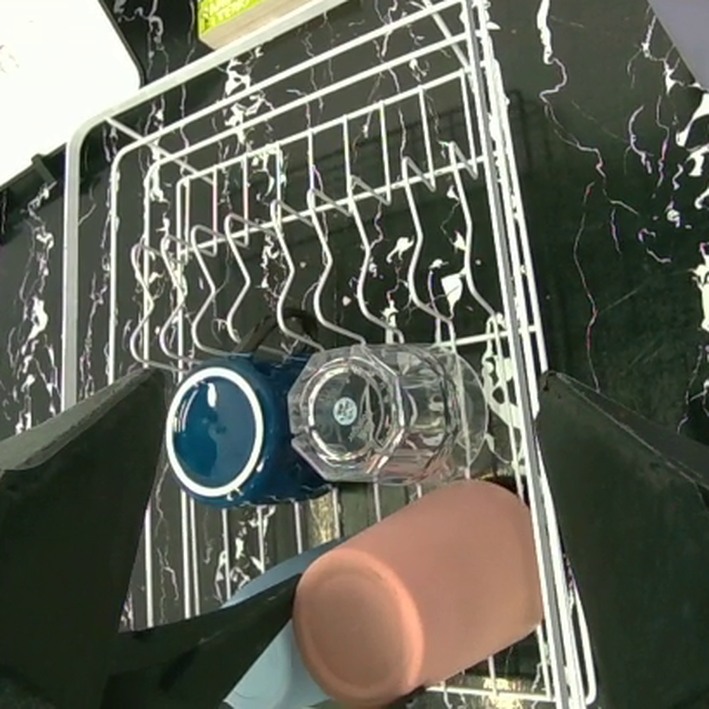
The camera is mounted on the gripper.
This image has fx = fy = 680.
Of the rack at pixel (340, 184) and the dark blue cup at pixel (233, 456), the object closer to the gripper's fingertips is the dark blue cup.
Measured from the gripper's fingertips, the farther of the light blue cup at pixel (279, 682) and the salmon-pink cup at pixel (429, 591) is the light blue cup.
